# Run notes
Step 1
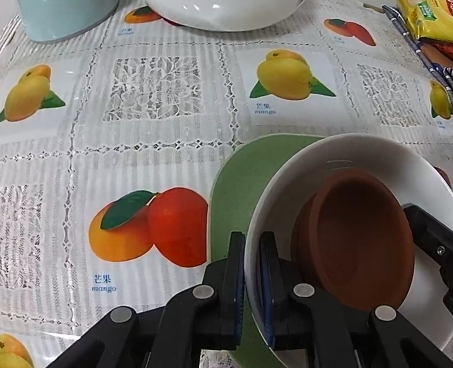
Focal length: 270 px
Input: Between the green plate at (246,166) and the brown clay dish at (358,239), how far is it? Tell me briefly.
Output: Approximately 7.0 centimetres.
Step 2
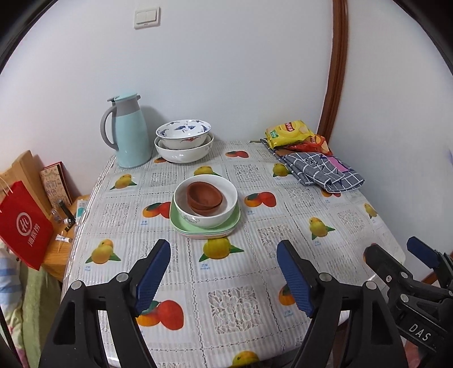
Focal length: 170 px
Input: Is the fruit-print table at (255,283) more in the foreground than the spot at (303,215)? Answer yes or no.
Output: yes
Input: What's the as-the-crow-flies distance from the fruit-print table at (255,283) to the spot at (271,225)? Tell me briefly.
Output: Best guess: 14.3 centimetres.
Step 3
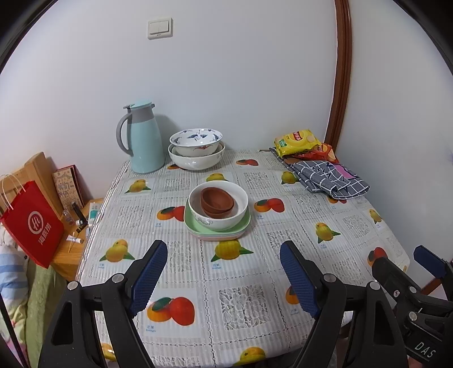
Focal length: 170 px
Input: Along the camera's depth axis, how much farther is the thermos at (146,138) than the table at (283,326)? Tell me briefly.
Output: 27.8 centimetres, approximately.
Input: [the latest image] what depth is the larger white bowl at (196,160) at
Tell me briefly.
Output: 51.1 centimetres or so.
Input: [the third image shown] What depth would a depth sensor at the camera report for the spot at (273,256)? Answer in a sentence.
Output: Its depth is about 33.2 centimetres.
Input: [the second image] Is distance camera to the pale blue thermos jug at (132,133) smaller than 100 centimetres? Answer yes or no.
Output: yes
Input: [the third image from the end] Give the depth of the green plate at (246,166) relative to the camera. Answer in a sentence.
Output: It's roughly 13.8 centimetres from the lens.
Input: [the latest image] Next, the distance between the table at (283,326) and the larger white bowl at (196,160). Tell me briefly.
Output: Around 47.4 centimetres, point to point.
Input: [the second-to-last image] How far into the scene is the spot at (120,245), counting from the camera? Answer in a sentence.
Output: I'd say 30.8 centimetres.
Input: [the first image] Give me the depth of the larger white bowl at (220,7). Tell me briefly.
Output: 18.2 centimetres.
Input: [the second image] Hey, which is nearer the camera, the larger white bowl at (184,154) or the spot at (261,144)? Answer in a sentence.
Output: The larger white bowl at (184,154) is closer.
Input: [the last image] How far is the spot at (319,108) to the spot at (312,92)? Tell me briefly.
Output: About 9.3 centimetres, straight-line.
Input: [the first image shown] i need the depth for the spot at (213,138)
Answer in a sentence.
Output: It's 19.2 centimetres away.
